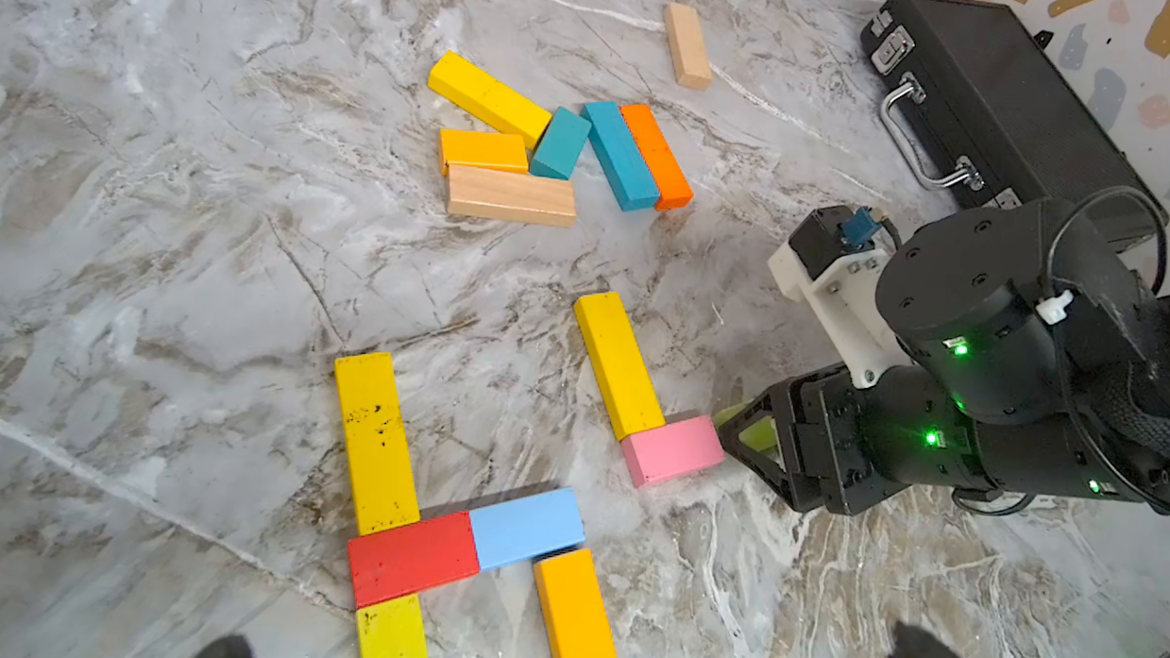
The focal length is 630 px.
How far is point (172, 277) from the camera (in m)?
0.348
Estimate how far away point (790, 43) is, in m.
0.667
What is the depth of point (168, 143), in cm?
38.3
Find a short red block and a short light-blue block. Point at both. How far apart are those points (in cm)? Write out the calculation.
Short red block: at (408, 558), depth ≈ 31.1 cm
Short light-blue block: at (528, 527), depth ≈ 33.6 cm
Gap in the image plane ≈ 5.7 cm
Depth gap = 33.6 − 31.1 = 2.5 cm
Straight-line distance = √(gap in the image plane² + depth gap²) = √(5.7² + 2.5²) = 6.2 cm
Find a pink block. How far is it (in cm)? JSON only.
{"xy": [667, 452], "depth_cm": 38.4}
